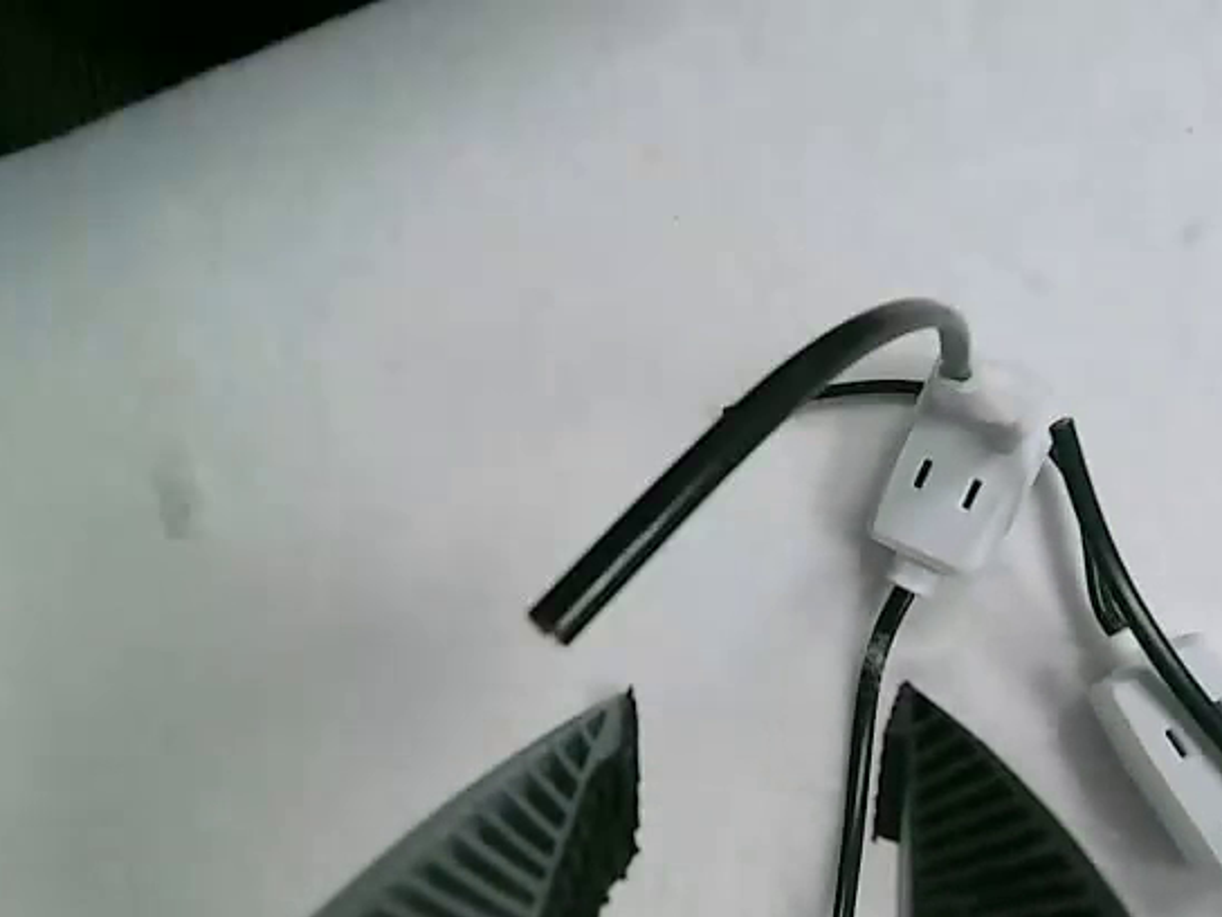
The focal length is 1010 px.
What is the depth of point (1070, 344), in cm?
24.9
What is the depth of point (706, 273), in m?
0.267
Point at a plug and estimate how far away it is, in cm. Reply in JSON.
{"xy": [971, 459], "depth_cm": 22.6}
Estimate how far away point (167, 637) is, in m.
0.282
